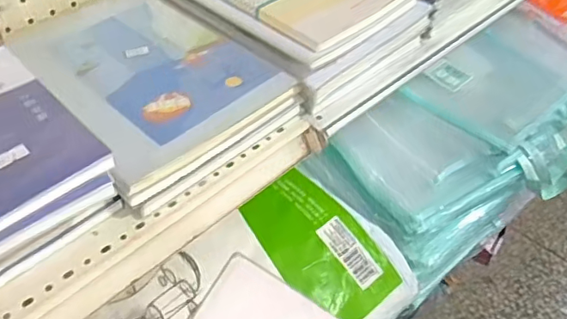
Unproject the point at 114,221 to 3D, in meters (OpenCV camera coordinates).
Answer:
(-0.127, 0.046, 0.410)

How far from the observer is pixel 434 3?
603 mm

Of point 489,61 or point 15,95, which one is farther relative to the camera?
point 489,61

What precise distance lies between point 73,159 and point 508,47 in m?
0.769

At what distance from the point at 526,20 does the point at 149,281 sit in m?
0.771

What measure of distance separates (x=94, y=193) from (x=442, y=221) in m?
0.464

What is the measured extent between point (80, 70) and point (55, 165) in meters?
0.178

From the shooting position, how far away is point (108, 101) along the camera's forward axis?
0.458 m

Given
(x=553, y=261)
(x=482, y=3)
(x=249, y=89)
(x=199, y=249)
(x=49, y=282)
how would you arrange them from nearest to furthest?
(x=49, y=282)
(x=249, y=89)
(x=199, y=249)
(x=482, y=3)
(x=553, y=261)

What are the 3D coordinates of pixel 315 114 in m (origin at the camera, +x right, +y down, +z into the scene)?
(0.032, -0.045, 0.543)

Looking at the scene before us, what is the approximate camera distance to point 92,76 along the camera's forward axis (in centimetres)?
48.4

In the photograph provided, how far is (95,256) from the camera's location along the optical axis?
1.280 feet

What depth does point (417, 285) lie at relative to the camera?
2.066 ft

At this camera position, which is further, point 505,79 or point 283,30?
point 505,79

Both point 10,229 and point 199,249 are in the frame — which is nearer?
point 10,229

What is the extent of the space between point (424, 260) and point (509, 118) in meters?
0.256

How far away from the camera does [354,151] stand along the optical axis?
2.428 ft

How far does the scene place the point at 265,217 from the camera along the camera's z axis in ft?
2.044

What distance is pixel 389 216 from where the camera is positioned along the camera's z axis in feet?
2.227

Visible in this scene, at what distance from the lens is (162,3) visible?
22.47 inches

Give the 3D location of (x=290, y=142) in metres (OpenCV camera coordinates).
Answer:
(0.006, -0.016, 0.486)

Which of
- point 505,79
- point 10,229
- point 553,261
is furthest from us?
point 553,261

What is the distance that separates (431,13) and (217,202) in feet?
1.104
